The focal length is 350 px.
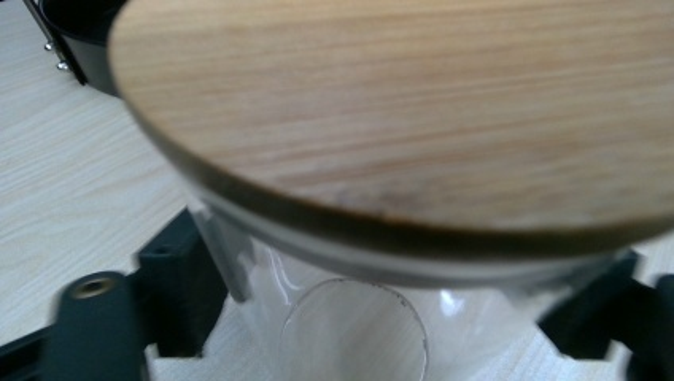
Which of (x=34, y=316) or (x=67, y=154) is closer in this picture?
(x=34, y=316)

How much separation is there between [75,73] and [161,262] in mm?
265

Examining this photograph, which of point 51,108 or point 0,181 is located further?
point 51,108

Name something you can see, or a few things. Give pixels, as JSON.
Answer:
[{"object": "round wooden lid", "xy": [414, 111]}, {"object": "clear wall", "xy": [350, 318]}]

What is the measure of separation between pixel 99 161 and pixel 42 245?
0.059 meters

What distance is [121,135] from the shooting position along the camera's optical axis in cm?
21.9

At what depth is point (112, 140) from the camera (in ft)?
0.709

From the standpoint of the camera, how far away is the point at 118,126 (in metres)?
0.226

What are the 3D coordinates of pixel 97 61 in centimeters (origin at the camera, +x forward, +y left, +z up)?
(22.8, 16.0, 8.7)

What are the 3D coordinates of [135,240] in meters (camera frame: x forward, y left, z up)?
(0.167, 0.098, -0.024)

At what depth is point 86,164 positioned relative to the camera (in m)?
0.202

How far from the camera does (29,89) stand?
0.256m

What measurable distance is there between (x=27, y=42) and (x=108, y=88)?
0.468ft

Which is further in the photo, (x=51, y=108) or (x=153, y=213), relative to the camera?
(x=51, y=108)

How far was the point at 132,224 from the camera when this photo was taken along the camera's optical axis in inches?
6.81

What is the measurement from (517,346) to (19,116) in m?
0.320

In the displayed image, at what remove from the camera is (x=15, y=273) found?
0.155m

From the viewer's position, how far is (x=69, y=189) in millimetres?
189
